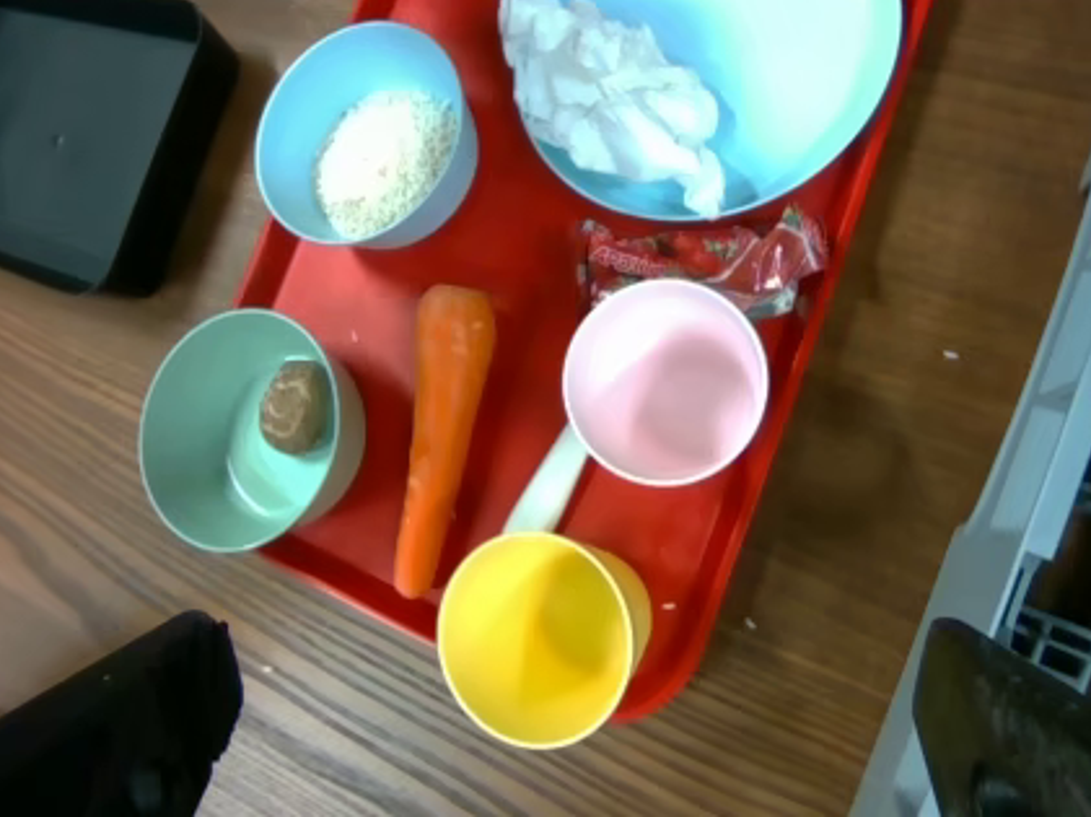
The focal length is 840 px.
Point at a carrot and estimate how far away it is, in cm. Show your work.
Position in the image: (457, 320)
Opposite edges: (432, 584), (459, 289)
Apparent size = √((459 - 432)² + (584 - 289)²) = 296 px
Real size ≈ 14.1 cm
Distance = focal length · real size / apparent size = 840 · 14.1 / 296 = 40.0 cm
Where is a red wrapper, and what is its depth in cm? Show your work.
Position in the image: (745, 263)
Opposite edges: (579, 275), (824, 260)
Apparent size = √((824 - 579)² + (275 - 260)²) = 245 px
Real size ≈ 10.7 cm
Distance = focal length · real size / apparent size = 840 · 10.7 / 245 = 36.7 cm
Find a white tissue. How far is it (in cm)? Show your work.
Position in the image: (623, 107)
Opposite edges: (576, 164), (638, 28)
Apparent size = √((638 - 576)² + (164 - 28)²) = 149 px
Real size ≈ 6.8 cm
Distance = focal length · real size / apparent size = 840 · 6.8 / 149 = 38.3 cm
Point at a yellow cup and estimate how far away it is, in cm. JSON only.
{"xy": [542, 613], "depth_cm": 37.5}
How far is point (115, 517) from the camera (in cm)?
48.3
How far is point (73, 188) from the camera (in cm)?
53.8
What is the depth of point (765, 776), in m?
0.35
